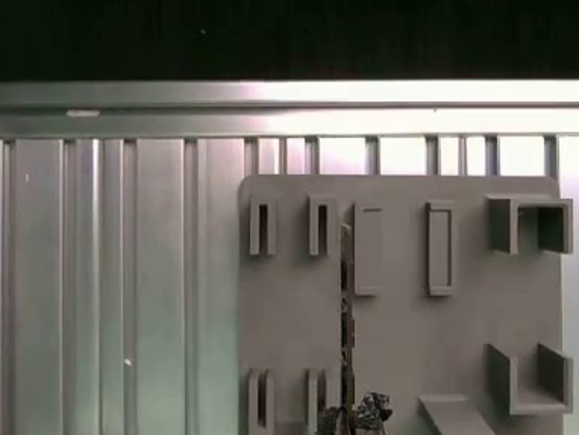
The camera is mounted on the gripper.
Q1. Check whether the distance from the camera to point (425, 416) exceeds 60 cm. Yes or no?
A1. no

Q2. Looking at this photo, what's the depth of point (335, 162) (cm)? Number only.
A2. 39.1

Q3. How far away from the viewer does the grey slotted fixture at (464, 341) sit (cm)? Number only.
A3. 38.8

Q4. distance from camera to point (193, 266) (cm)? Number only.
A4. 39.6

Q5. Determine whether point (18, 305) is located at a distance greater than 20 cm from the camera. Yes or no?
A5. yes

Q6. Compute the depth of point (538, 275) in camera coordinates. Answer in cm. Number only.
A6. 38.7

